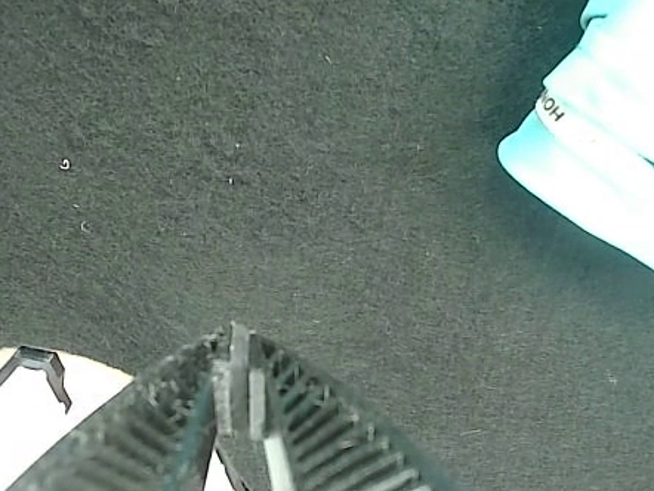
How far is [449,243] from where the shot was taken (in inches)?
9.13

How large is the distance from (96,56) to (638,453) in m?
0.24

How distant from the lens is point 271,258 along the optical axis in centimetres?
23.0

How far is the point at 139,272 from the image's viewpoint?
22.9 cm

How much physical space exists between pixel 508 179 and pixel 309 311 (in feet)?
0.26

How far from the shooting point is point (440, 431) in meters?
0.26

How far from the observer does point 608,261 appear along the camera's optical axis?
0.24 m

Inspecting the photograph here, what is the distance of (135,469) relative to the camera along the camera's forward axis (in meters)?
0.09

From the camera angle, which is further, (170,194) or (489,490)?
(489,490)

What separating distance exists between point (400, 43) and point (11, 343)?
0.558 ft

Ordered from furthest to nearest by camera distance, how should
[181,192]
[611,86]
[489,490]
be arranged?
1. [489,490]
2. [181,192]
3. [611,86]

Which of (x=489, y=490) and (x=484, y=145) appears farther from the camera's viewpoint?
(x=489, y=490)

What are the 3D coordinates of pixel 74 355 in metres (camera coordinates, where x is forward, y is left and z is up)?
(0.240, 0.093, -0.041)

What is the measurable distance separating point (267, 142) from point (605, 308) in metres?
0.13

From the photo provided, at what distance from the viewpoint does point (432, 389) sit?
0.836ft

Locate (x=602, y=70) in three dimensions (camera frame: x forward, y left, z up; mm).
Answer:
(180, -70, 45)

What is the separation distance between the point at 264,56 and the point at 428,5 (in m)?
0.05

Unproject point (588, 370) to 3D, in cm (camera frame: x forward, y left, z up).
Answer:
(25.5, -9.4, -4.5)

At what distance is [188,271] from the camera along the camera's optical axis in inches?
9.04

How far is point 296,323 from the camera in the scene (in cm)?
24.0

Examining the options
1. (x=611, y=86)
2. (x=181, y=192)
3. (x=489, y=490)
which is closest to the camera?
(x=611, y=86)

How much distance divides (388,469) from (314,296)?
142 mm

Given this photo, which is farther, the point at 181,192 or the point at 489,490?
the point at 489,490
